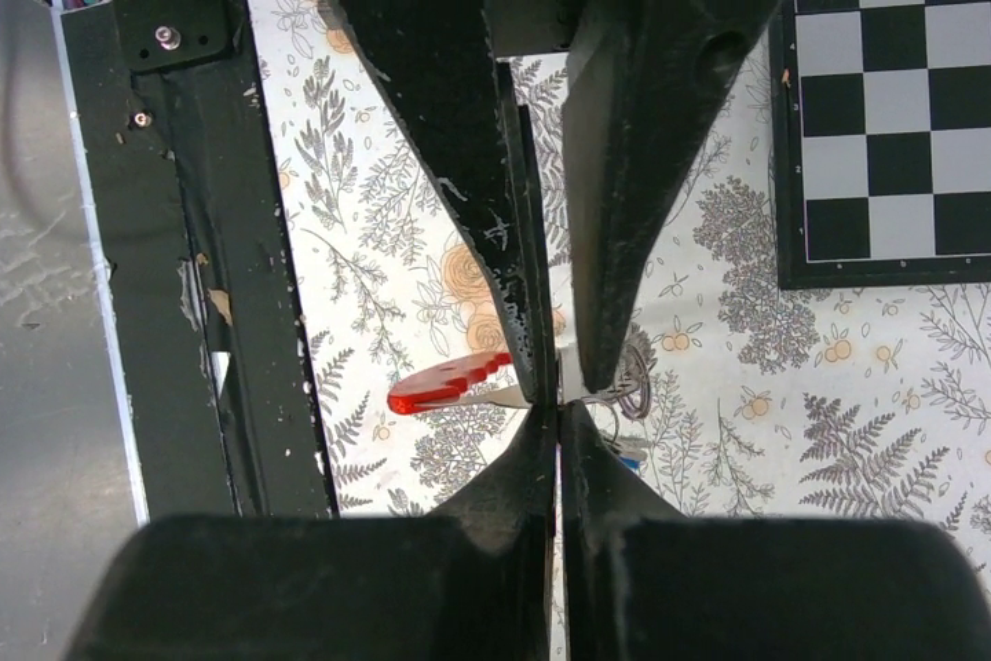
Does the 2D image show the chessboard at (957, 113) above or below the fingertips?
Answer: above
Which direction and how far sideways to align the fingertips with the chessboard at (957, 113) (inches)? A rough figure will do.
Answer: 9 in right
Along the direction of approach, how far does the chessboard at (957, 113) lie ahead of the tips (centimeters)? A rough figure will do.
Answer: 23 cm
